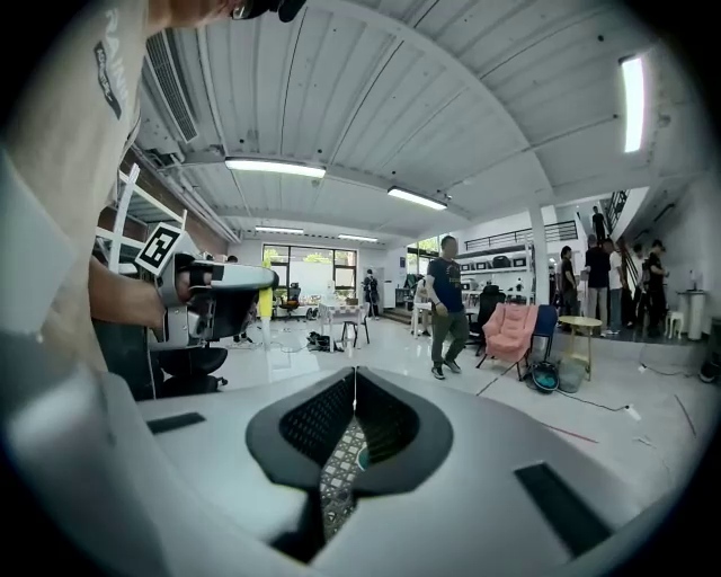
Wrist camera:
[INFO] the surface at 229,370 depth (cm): 180.5
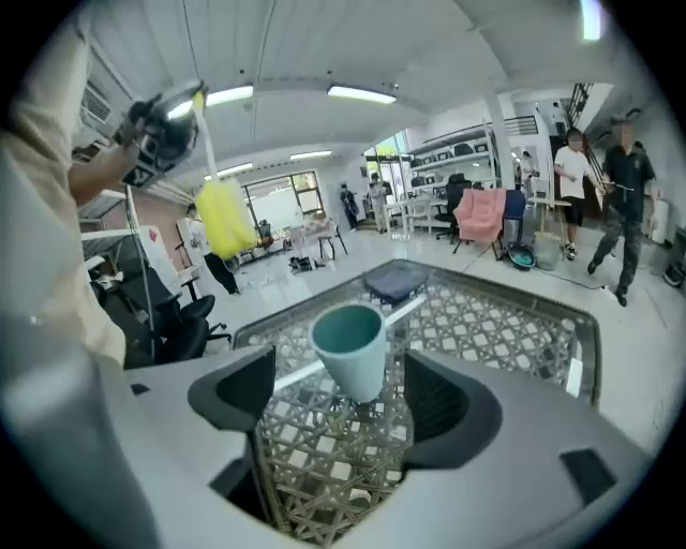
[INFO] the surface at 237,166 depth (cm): 299.8
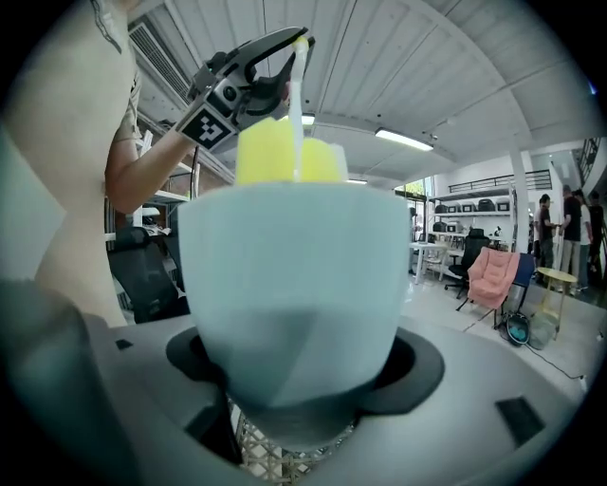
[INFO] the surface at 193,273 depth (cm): 8.2
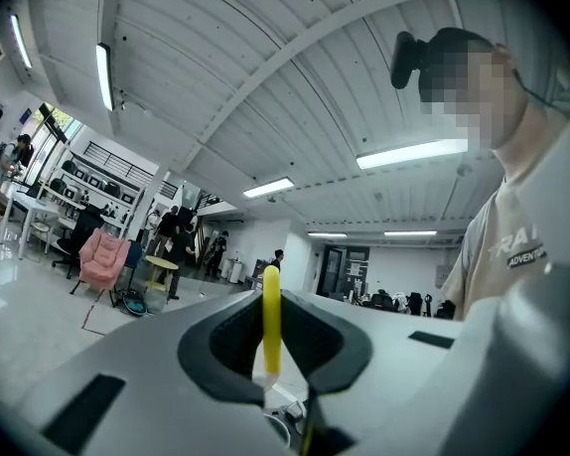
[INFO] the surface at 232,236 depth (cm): 588.6
